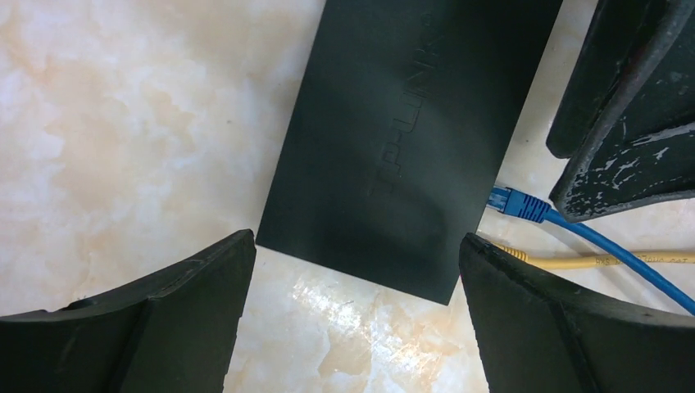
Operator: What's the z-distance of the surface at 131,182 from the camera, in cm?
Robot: 19 centimetres
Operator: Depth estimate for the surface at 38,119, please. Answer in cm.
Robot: 19 centimetres
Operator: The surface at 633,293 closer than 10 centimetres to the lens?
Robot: no
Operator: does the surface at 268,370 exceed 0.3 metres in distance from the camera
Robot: no
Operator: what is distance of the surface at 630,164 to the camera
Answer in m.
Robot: 0.11 metres
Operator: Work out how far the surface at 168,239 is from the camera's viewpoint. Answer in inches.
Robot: 8 inches
